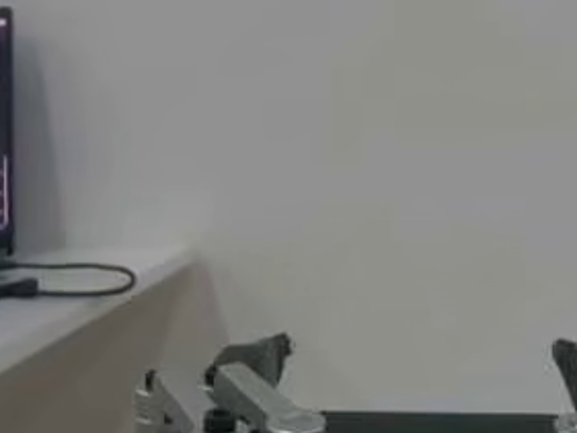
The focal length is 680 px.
Prompt: How far back from the lens is the point at (224, 25)? Measure in cm.
Response: 70.5 centimeters.

Prompt: How far back from the lens is the point at (150, 156)? Measure in cm.
Response: 74.9 centimeters.

Prompt: How far back from the lens is the point at (270, 70)? Measure in cm.
Response: 69.4 centimeters.

Prompt: How far back from the lens is the point at (109, 403)? Measure in cm.
Response: 80.3 centimeters.

Prompt: How far back from the lens is the point at (311, 103)? Measure in cm.
Response: 68.4 centimeters.

Prompt: How far back from the lens is the point at (27, 150)? Measure in cm.
Response: 79.7 centimeters.

Prompt: how far away is the point at (68, 214) from the camera in this shot
Measure in cm.
Response: 79.0 centimeters.

Prompt: Distance of the point at (27, 150) relative to the point at (224, 25)? Measure in cm.
Response: 26.8 centimeters.

